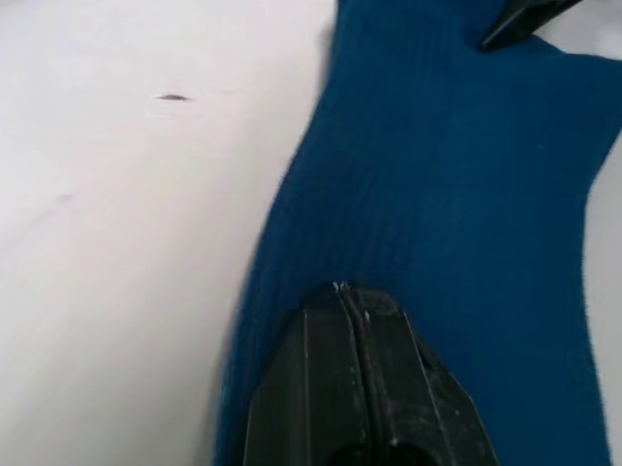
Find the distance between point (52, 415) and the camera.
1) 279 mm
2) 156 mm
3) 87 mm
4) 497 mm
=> 3
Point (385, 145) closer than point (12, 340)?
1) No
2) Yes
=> 1
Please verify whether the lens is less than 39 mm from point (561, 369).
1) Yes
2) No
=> 2
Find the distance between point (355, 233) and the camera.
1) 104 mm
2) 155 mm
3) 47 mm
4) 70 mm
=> 1
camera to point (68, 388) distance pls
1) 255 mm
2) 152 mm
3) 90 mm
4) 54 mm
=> 3
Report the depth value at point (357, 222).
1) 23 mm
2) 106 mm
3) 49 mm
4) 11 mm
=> 2
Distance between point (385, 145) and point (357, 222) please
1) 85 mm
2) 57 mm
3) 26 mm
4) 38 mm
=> 3
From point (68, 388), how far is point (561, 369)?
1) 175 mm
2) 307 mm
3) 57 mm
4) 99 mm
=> 4
